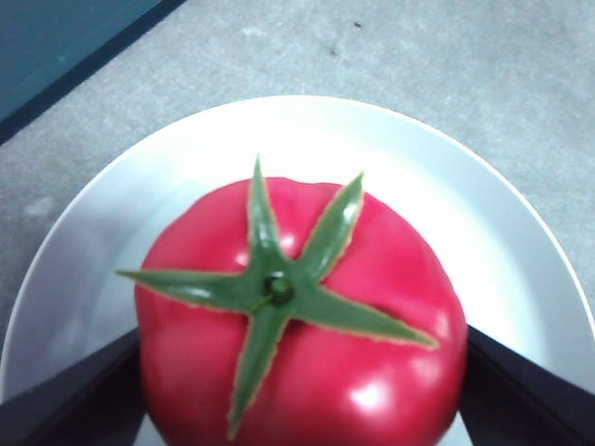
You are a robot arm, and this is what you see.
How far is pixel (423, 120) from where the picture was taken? 20.3 cm
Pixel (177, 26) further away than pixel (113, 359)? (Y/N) Y
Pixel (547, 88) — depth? 21.9 cm
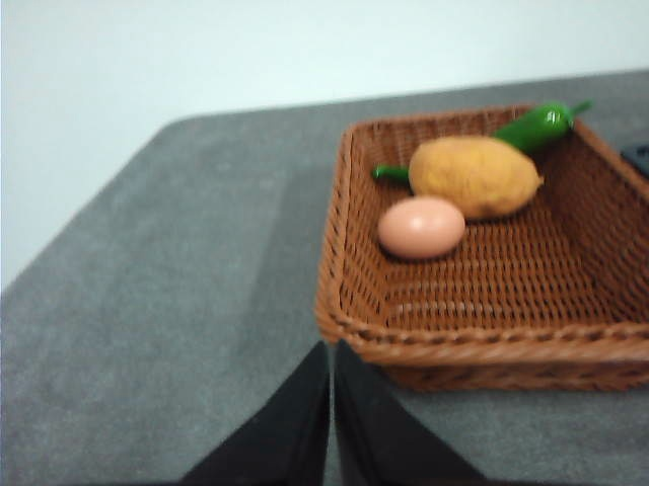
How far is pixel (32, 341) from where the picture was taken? 31.6 cm
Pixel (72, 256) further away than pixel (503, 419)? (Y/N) Y
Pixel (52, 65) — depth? 68.0 cm
